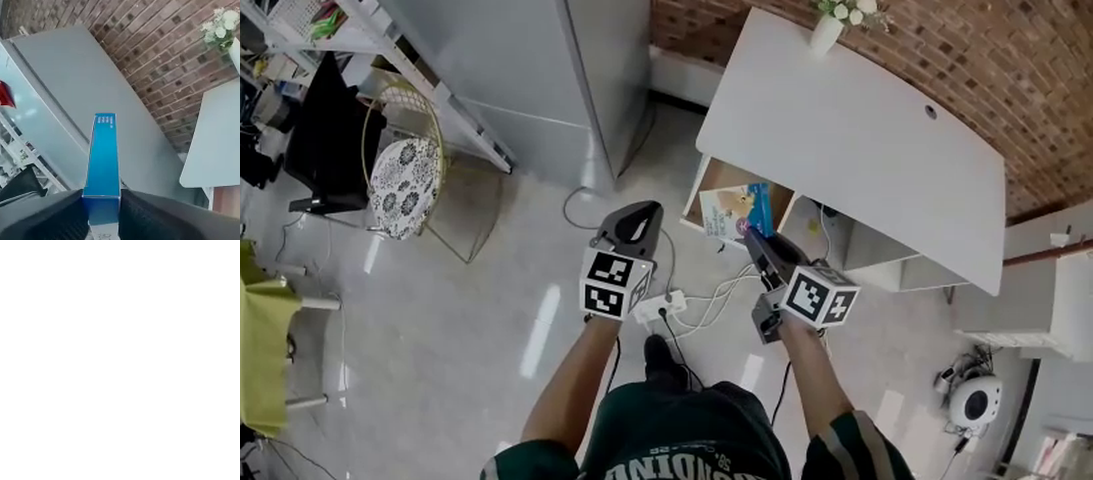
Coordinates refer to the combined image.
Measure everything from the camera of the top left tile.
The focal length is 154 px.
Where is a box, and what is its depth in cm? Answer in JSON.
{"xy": [102, 157], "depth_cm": 10.9}
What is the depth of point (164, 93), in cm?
92.6
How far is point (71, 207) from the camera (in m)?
0.08
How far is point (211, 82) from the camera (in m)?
0.72
